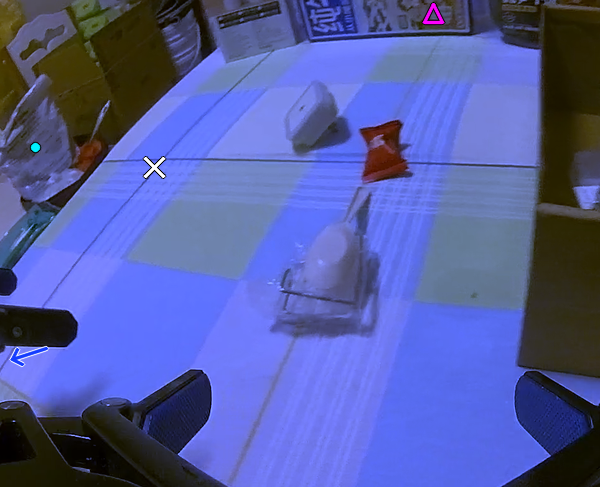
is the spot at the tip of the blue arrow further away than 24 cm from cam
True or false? true
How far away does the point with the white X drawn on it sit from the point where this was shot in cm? 58.2 cm.
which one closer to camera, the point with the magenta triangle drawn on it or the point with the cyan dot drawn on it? Going with the point with the magenta triangle drawn on it.
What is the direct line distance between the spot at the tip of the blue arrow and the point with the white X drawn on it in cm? I'd say 30.0 cm.
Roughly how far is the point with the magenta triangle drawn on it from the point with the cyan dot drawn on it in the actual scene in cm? My estimate is 111.1 cm.
